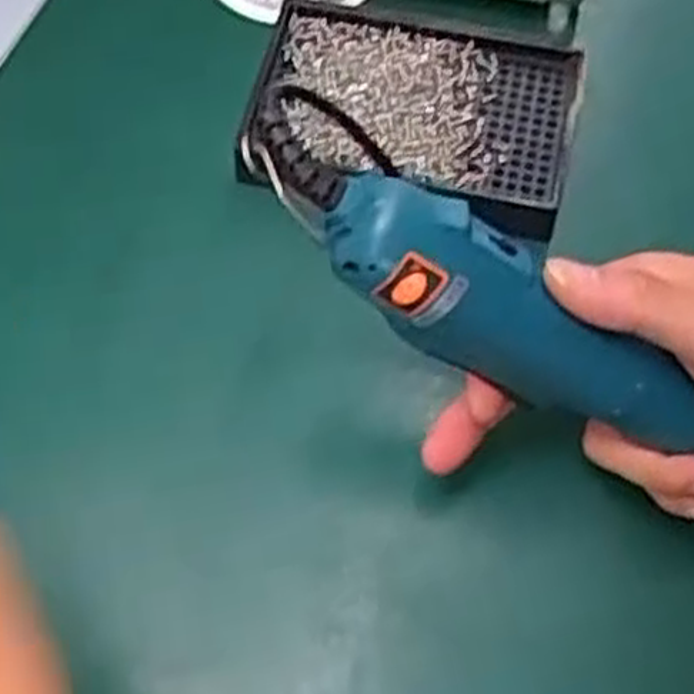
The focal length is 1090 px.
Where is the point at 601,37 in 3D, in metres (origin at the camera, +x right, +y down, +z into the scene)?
(0.128, -0.155, 0.545)

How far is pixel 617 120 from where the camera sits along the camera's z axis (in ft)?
1.772

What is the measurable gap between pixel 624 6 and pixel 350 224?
0.977 feet

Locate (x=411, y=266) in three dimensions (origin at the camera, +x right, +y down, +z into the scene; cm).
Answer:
(1.9, -2.4, 32.4)

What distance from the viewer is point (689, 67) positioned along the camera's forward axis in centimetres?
55.1

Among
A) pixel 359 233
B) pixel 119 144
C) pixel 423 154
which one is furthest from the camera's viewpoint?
pixel 119 144

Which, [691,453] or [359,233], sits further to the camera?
[691,453]

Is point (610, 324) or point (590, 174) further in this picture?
point (590, 174)

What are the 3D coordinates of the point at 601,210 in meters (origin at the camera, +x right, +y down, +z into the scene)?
(0.122, -0.066, 0.525)

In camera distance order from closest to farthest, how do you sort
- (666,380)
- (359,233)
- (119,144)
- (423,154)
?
1. (359,233)
2. (666,380)
3. (423,154)
4. (119,144)

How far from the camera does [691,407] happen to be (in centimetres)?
36.2

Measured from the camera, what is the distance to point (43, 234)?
0.502 m

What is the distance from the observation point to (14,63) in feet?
1.652

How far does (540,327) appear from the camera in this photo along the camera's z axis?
0.345 m

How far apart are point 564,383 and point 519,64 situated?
0.599 feet

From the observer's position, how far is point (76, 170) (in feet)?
1.642

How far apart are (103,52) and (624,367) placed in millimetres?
303

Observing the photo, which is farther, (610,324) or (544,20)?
(544,20)

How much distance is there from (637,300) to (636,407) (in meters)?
0.042

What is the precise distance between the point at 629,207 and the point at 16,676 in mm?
367

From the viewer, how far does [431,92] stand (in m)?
0.469

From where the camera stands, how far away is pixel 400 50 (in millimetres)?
480

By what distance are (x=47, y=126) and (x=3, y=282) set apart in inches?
2.98
